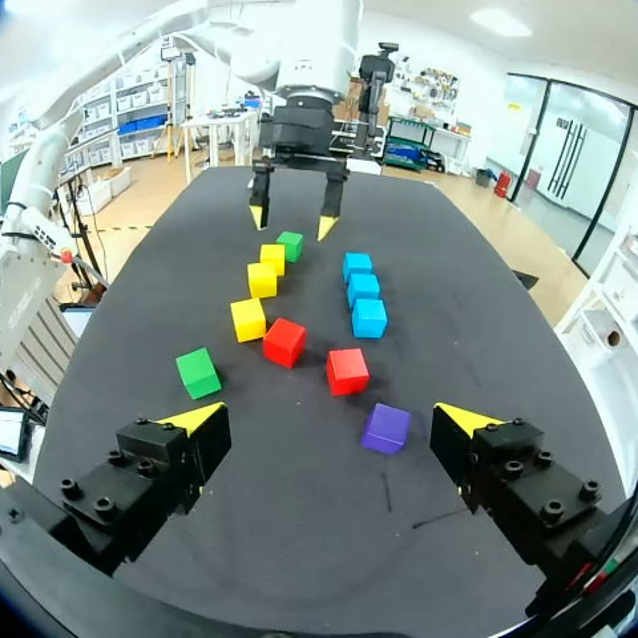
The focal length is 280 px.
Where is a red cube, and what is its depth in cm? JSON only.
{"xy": [348, 375], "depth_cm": 23.2}
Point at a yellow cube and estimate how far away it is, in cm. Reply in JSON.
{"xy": [247, 313], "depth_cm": 26.5}
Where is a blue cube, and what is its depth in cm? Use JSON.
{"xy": [368, 311], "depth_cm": 29.2}
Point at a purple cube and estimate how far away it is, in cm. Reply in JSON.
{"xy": [387, 428], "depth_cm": 20.0}
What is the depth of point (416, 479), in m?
0.198
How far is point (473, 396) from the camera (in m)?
0.264
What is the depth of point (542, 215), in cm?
317.2
